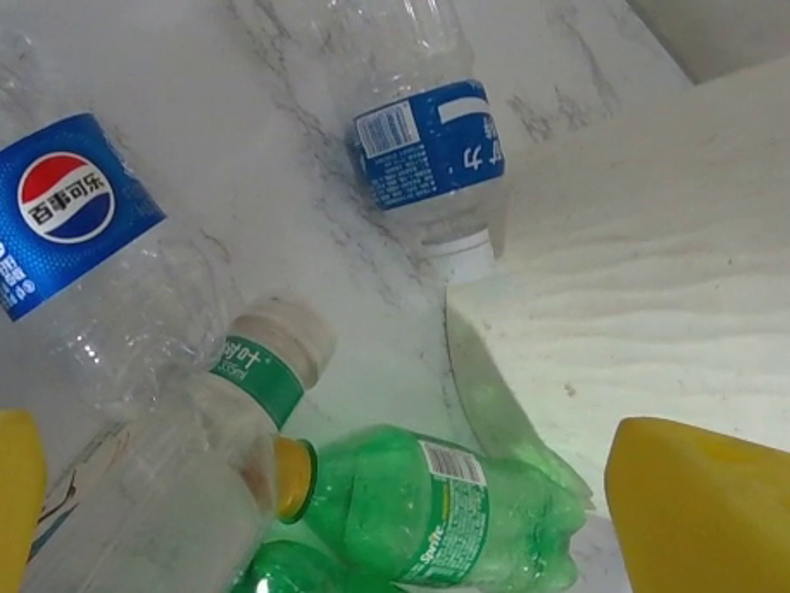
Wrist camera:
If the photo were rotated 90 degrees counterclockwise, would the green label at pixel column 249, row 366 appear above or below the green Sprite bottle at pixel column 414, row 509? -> below
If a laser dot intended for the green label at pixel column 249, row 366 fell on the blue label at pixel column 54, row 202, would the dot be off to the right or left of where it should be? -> left
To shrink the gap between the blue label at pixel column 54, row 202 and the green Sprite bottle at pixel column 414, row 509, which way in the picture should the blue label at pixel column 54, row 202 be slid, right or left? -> right
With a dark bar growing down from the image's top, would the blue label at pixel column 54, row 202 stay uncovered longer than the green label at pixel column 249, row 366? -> no
